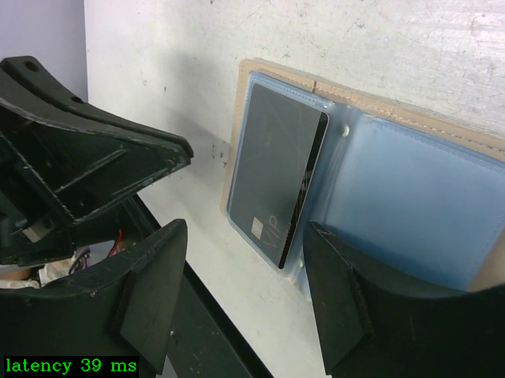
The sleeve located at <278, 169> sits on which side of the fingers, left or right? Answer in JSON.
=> {"estimate": "right"}
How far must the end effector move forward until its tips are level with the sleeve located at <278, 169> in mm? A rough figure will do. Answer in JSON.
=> {"estimate_mm": 25}
